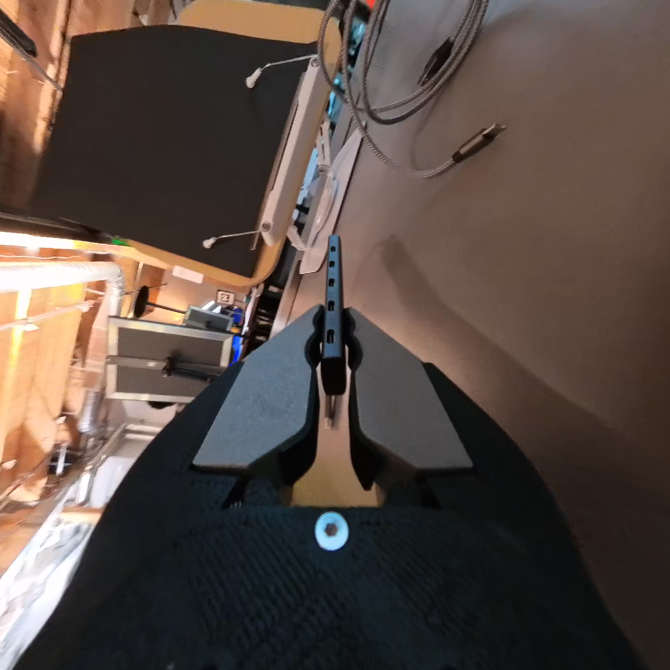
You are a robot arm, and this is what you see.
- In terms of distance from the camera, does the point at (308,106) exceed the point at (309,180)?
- nope
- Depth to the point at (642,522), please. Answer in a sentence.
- The camera's distance to the point at (642,522) comes out to 6.7 centimeters.
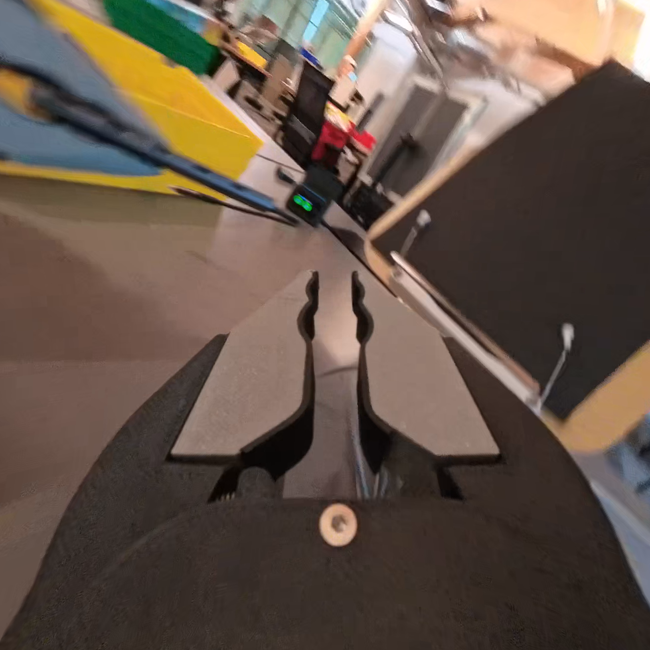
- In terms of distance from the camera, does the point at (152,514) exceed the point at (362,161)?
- nope
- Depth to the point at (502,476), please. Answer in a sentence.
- The camera's distance to the point at (502,476) comes out to 6.1 centimeters.
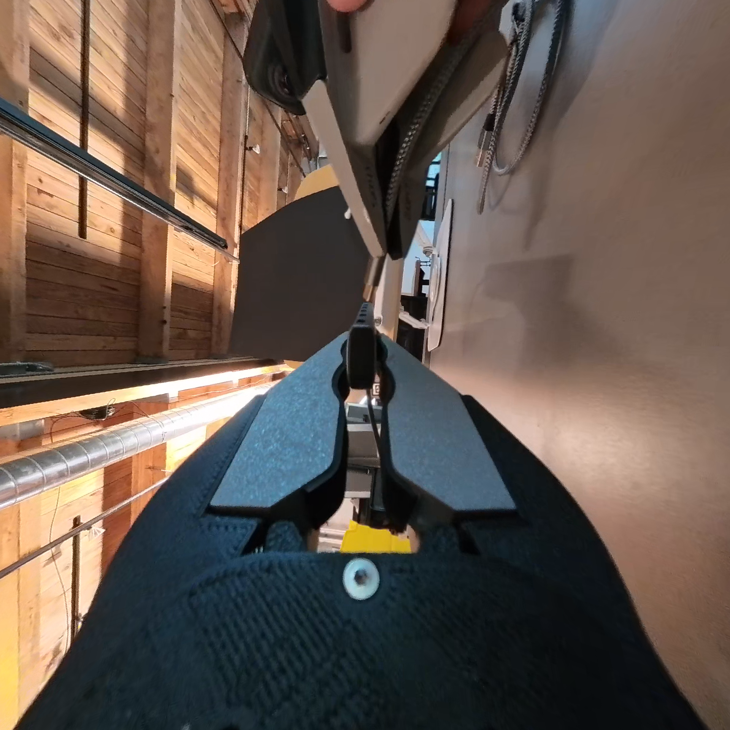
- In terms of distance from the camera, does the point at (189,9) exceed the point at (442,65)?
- yep
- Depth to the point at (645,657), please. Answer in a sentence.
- The camera's distance to the point at (645,657) comes out to 4.5 centimeters.
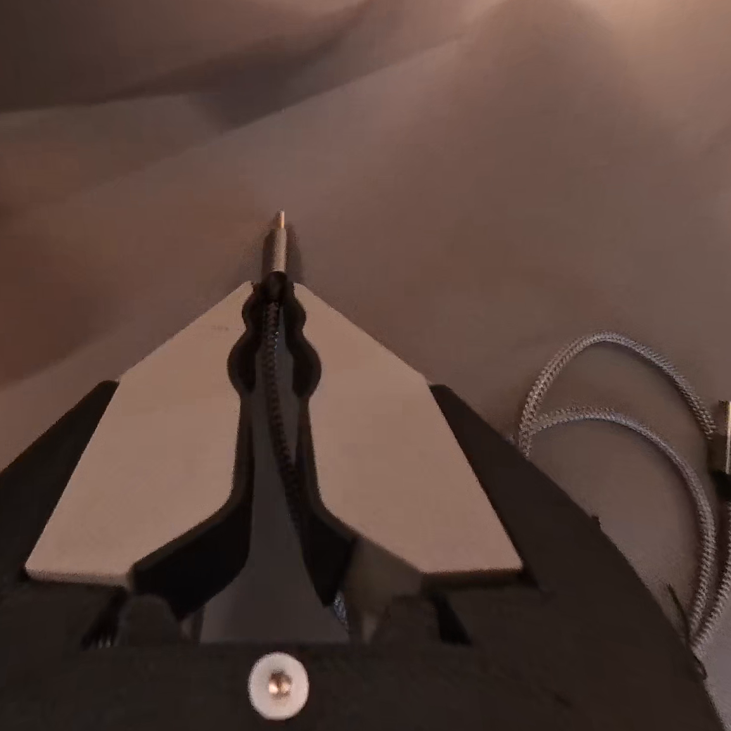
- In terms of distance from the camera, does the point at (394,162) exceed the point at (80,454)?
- yep
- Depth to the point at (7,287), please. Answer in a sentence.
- The camera's distance to the point at (7,287) comes out to 12.2 centimeters.
